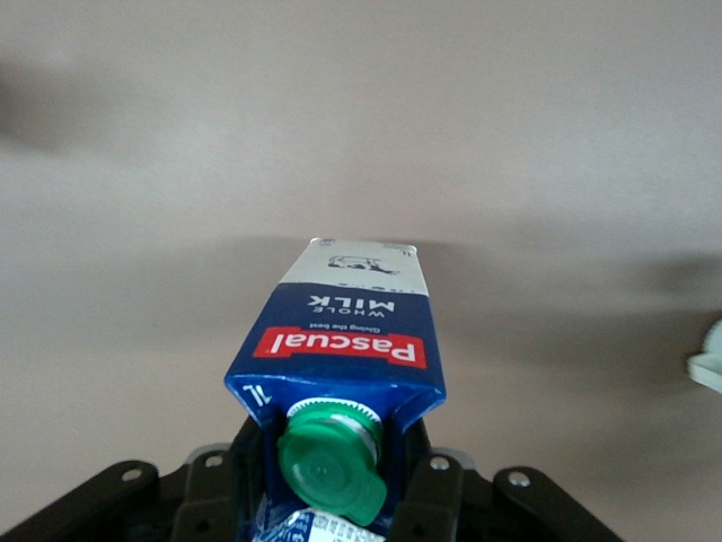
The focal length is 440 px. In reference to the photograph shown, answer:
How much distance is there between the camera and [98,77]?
400 mm

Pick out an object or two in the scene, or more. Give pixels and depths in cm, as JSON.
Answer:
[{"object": "green cap", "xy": [329, 463], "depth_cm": 12.3}]

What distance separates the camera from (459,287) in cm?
43.3

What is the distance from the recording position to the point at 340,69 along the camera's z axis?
0.397m

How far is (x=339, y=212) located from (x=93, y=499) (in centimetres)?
34.4

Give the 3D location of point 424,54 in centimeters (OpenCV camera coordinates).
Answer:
(5.5, -20.1, 39.5)

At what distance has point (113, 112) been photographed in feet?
1.330

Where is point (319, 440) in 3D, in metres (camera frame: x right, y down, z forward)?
(-0.012, 0.046, 0.122)

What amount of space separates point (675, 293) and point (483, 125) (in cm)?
25.5

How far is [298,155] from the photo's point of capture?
412 millimetres

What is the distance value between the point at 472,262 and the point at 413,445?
320 millimetres

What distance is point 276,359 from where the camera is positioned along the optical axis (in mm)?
133

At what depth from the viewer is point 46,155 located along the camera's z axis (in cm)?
41.3

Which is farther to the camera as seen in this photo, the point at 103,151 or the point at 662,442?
the point at 662,442

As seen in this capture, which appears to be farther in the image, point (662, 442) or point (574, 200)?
point (662, 442)

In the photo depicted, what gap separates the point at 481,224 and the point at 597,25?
7.97 inches

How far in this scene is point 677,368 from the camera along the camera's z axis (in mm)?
448
